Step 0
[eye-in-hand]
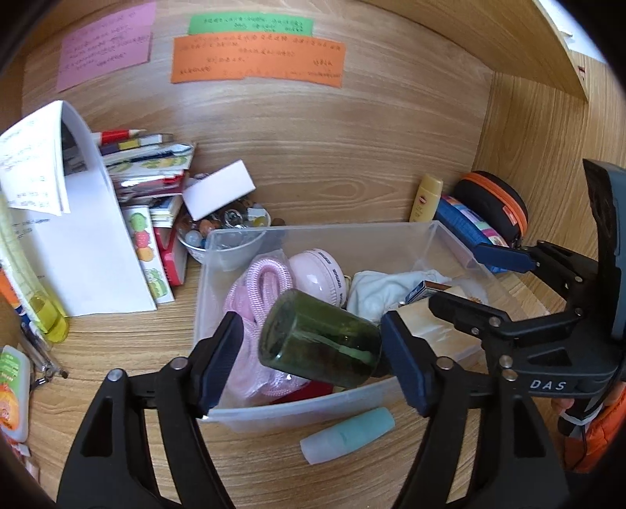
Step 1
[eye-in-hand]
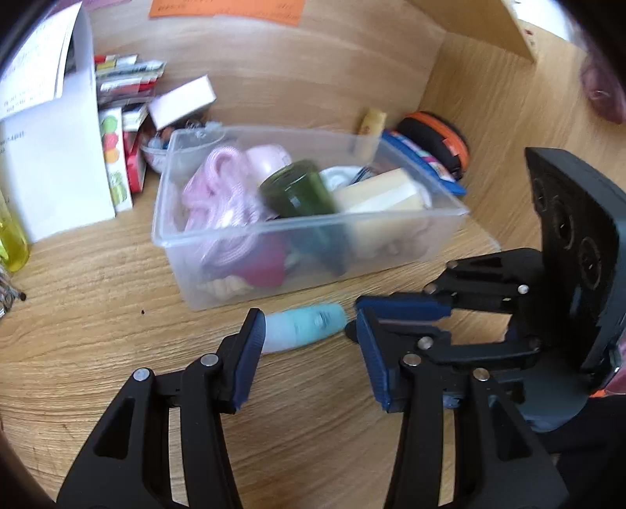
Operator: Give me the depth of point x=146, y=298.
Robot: about 14.4cm
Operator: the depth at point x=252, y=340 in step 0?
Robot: about 15.2cm
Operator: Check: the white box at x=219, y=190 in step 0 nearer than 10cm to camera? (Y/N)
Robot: N
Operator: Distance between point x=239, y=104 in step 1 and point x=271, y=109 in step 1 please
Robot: about 5.2cm
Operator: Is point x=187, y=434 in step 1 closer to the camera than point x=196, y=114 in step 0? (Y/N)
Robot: Y
